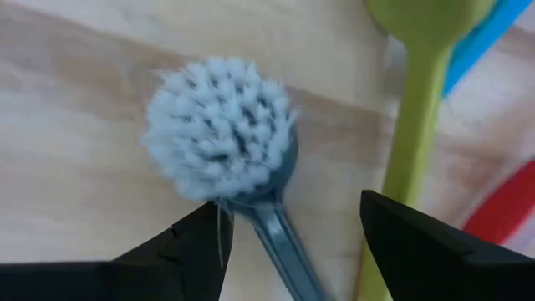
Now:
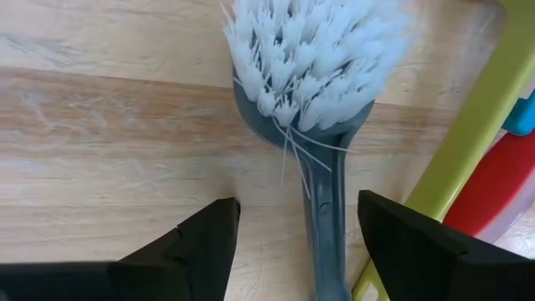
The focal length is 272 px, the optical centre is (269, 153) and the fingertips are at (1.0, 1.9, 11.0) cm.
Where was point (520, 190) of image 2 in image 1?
[529, 217]
